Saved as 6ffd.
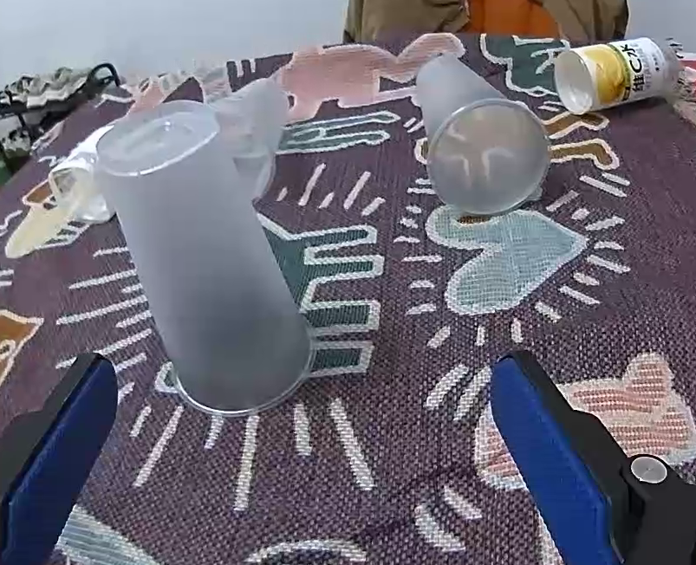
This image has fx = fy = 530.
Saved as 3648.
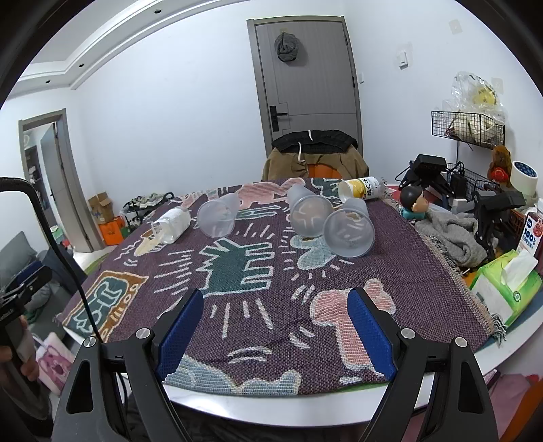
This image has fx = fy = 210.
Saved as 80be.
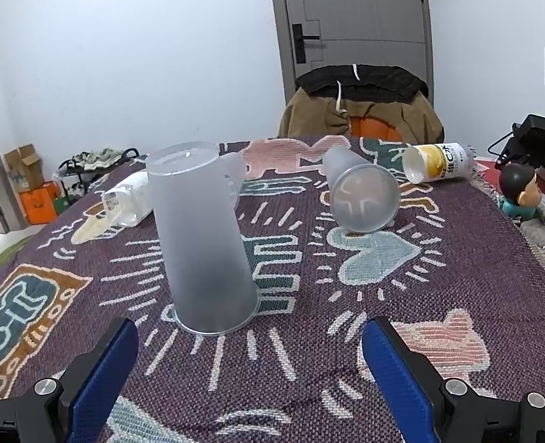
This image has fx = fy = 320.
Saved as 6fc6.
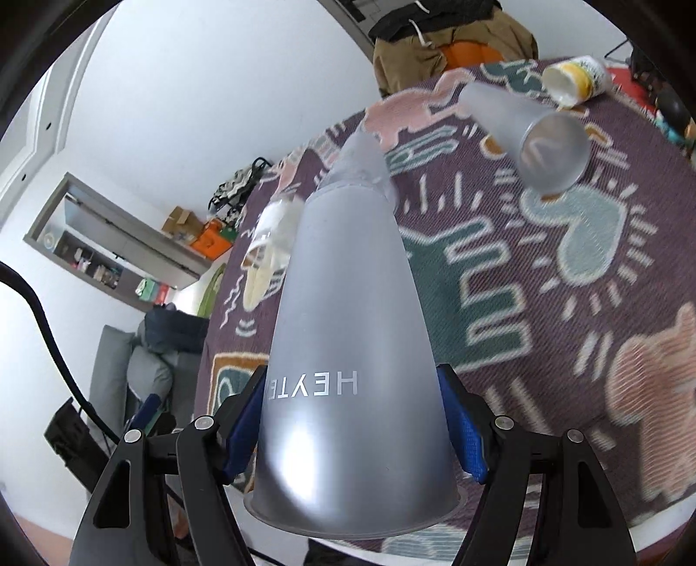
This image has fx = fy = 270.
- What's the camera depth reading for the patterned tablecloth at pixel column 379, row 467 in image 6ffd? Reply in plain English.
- 24.7 cm or so.
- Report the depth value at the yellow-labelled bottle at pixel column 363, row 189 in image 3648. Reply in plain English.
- It's about 49.9 cm away.
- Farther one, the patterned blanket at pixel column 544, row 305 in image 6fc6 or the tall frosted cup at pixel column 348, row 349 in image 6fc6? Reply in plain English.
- The patterned blanket lies farther out.
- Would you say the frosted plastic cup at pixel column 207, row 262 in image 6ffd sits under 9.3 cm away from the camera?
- Nope.
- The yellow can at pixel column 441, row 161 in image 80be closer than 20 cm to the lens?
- Nope.
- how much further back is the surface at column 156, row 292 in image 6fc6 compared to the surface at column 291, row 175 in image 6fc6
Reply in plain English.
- Approximately 248.8 cm.
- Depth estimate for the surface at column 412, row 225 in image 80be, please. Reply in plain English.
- Its depth is about 38.8 cm.
